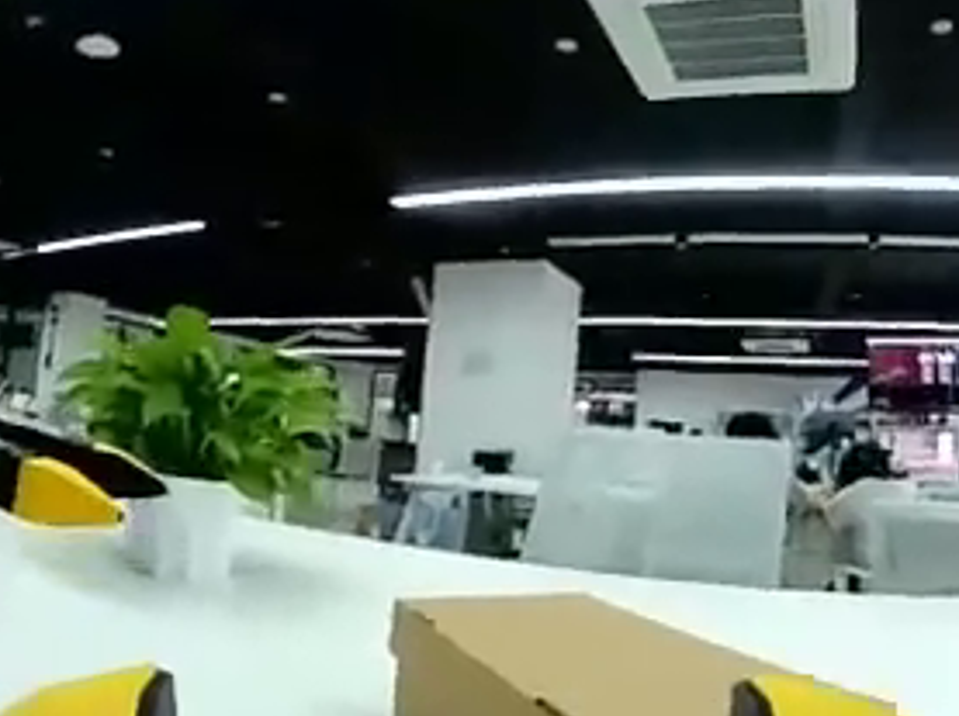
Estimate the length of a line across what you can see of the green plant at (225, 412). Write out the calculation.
Real size ≈ 30.7 cm
Edge pixels: (100, 357), (318, 454)
Apparent size = √((318 - 100)² + (454 - 357)²) = 239 px
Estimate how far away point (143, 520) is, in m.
0.846
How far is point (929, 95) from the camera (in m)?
2.578
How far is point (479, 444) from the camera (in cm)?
497.9
